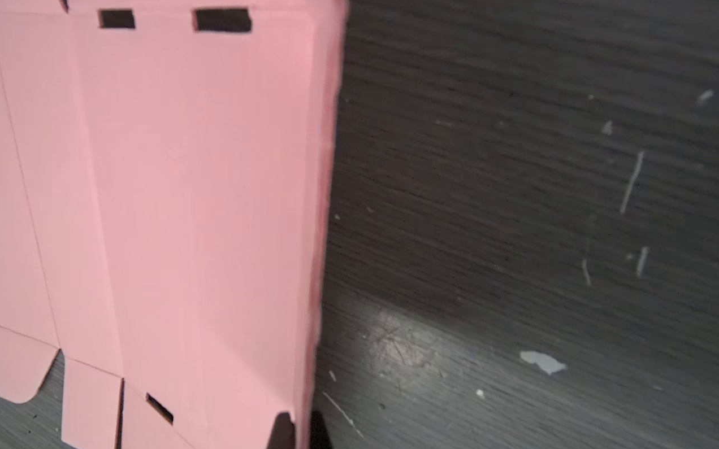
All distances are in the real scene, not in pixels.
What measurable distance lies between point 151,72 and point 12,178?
0.098 meters

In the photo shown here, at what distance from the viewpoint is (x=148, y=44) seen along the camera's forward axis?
0.104 metres

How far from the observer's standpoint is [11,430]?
0.631 feet

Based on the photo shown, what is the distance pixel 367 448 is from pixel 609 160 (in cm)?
12.4

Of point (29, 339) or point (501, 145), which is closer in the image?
point (501, 145)

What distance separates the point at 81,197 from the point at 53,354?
8.8 cm

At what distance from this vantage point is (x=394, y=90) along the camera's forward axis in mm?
124

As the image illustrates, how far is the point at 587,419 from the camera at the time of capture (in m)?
0.136

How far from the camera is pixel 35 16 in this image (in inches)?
4.72

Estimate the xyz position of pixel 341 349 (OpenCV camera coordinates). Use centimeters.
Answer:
(-0.8, 4.4, 14.6)

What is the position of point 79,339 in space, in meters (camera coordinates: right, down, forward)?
(-0.128, 0.049, 0.156)

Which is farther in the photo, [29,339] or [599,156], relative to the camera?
[29,339]

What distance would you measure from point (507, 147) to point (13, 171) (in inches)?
7.66

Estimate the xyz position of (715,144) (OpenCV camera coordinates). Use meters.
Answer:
(0.091, -0.020, 0.115)

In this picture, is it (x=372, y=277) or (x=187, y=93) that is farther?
(x=372, y=277)

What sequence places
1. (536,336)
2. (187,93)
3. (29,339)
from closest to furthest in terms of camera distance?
(187,93), (536,336), (29,339)

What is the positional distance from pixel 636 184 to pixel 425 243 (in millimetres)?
59

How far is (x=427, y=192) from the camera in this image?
0.423 ft

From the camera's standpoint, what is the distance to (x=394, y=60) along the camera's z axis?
0.122 m

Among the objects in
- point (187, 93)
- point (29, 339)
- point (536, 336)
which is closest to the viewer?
point (187, 93)

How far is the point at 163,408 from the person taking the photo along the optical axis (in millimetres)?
152

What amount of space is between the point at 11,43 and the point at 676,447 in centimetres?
26.2

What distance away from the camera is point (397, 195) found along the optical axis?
0.131 m
